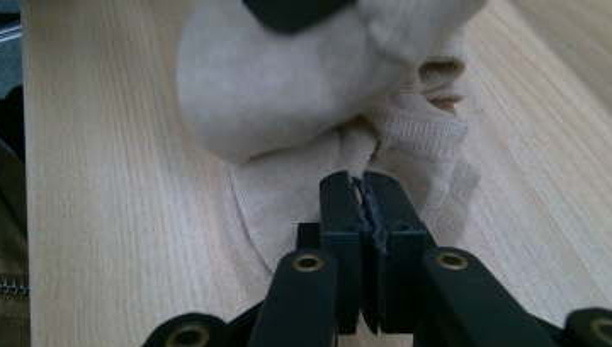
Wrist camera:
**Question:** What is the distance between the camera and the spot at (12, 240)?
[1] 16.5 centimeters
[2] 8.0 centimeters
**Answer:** 1

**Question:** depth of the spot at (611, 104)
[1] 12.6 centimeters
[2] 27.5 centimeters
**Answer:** 1

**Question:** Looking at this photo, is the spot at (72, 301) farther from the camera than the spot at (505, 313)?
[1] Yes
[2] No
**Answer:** 1

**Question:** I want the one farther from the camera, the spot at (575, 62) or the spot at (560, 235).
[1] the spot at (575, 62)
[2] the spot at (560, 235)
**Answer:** 1

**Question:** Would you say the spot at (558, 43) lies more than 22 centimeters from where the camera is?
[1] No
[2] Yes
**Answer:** 1

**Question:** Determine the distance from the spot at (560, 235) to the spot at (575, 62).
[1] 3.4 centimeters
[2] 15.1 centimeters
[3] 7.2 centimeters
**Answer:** 3

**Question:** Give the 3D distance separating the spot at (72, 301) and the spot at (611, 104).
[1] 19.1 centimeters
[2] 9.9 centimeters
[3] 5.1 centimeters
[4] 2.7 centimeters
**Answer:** 1

